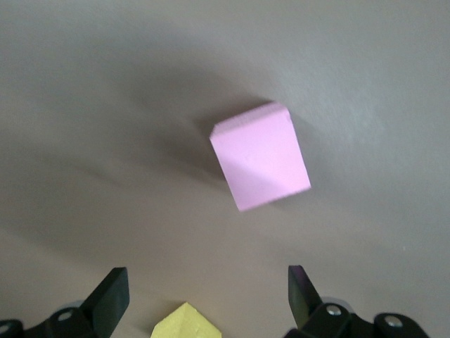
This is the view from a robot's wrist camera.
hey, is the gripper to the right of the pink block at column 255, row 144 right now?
No.
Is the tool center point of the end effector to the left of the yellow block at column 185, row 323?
No.
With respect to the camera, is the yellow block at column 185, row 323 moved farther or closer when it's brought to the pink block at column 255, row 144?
Closer.
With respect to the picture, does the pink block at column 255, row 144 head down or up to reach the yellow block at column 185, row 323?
Down.
